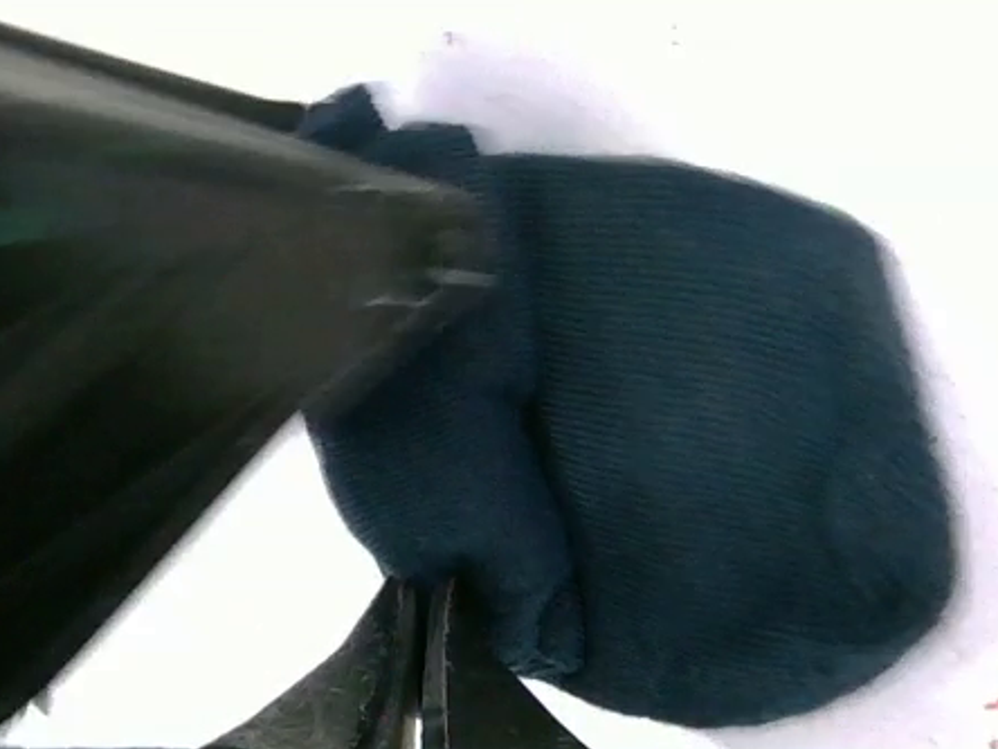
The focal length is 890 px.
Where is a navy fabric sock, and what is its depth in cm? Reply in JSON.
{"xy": [664, 450], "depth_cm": 12.3}
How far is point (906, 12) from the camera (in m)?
0.097
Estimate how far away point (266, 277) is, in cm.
9.2
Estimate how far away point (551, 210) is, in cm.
12.3
